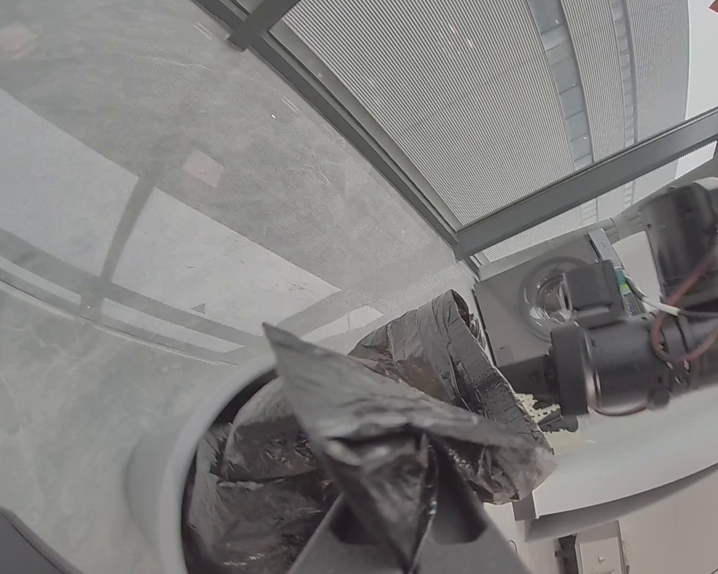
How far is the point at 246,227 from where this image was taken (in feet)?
1.73

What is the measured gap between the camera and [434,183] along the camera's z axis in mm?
1358

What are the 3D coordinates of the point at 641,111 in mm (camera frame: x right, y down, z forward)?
(1371, -882, 896)

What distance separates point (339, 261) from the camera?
719mm

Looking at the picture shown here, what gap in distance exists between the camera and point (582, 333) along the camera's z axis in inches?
4.94

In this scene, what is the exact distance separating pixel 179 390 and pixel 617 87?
1.78m

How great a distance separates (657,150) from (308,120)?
5.754ft

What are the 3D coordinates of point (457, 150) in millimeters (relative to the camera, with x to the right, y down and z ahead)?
(431, -618, 1200)

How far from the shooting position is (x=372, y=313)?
74.4 centimetres

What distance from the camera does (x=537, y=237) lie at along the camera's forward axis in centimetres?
162.8

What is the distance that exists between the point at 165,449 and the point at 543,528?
1.49 meters

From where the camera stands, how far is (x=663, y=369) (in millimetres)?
108

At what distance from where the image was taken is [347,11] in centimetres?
72.4

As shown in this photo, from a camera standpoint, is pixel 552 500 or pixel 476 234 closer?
pixel 552 500

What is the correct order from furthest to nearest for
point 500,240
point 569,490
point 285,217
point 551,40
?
point 500,240 → point 569,490 → point 551,40 → point 285,217

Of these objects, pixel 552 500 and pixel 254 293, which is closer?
pixel 254 293

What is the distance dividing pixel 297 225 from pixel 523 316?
4.223 ft

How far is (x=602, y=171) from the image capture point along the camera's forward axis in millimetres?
1182

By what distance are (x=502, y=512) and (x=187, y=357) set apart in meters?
1.19

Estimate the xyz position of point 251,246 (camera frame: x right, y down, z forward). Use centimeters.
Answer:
(-19.4, -7.1, 51.9)

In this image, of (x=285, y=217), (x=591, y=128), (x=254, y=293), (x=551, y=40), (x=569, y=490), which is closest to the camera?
(x=254, y=293)

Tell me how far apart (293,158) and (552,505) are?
1.55 metres

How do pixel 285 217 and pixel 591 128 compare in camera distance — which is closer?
pixel 285 217
